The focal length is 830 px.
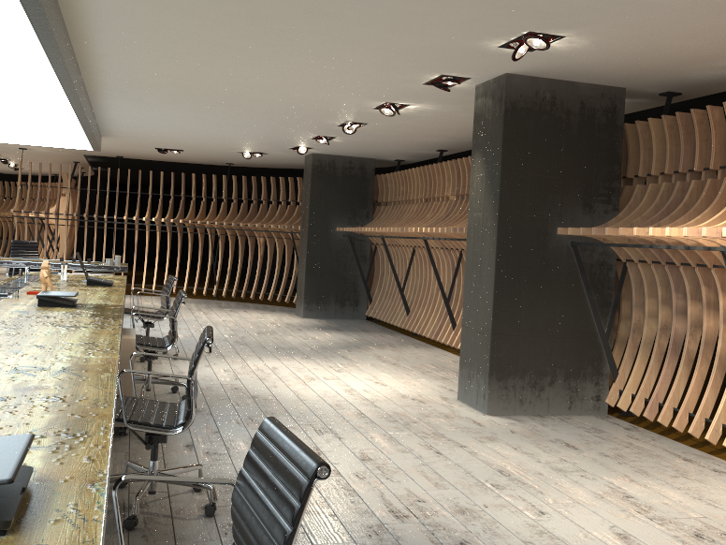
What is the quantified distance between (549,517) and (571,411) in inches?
111

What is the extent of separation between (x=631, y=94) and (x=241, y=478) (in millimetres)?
6064

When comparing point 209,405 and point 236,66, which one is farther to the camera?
point 236,66

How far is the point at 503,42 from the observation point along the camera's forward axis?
568cm

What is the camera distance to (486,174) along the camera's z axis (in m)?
6.96

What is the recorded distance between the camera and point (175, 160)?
17072 mm

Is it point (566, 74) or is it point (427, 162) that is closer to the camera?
point (566, 74)

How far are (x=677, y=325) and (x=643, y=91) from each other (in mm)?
2044

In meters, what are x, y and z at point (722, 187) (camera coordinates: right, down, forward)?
(2.61, -0.61, 5.96)

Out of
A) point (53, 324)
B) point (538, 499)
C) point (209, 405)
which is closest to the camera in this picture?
point (538, 499)

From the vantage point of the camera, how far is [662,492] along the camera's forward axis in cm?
483

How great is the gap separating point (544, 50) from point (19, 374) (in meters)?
3.93

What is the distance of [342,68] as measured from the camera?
6892mm

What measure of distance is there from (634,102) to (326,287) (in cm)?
744

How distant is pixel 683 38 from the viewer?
529 centimetres

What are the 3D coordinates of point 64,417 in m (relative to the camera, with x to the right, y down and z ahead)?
(-0.92, 0.44, 2.58)

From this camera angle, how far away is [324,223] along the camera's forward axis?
46.0 ft

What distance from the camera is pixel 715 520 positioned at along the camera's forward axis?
4363mm

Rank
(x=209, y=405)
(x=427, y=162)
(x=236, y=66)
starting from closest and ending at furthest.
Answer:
(x=209, y=405) → (x=236, y=66) → (x=427, y=162)

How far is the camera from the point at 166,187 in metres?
30.9

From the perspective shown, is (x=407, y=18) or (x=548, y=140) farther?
(x=548, y=140)

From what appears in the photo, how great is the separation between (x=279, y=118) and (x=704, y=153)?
5308 millimetres

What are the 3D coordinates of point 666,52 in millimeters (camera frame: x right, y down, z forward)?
(2114, -1527, 5684)
